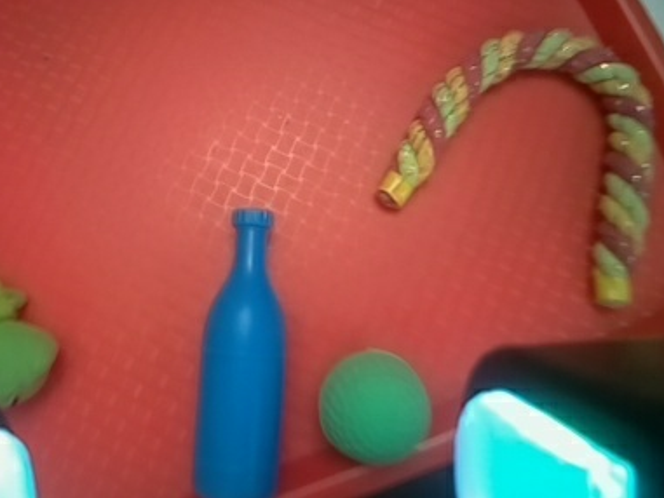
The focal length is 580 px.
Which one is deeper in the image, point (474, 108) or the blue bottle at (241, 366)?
point (474, 108)
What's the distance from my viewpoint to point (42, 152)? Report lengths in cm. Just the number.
24.2
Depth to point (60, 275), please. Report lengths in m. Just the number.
0.237
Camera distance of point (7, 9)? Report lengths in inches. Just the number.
9.8
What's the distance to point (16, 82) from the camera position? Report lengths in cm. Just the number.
24.5
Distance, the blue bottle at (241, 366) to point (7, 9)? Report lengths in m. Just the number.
0.204
